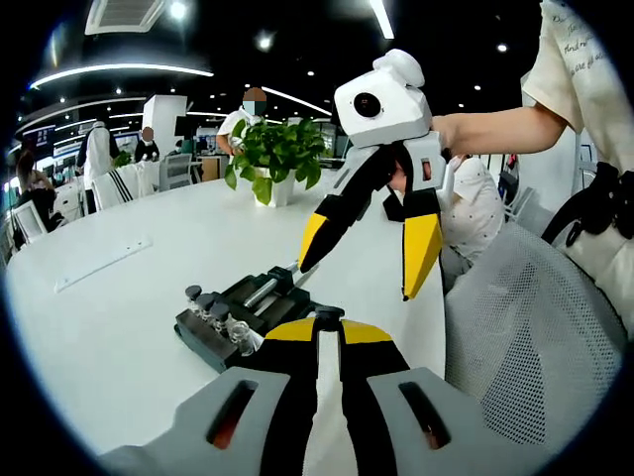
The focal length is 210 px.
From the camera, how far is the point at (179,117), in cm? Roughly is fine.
It's roughly 257 cm from the lens.
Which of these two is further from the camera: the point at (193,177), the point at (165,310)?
The point at (193,177) sits farther back.
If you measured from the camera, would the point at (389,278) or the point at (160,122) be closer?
The closer one is the point at (389,278).
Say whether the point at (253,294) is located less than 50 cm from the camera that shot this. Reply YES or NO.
YES
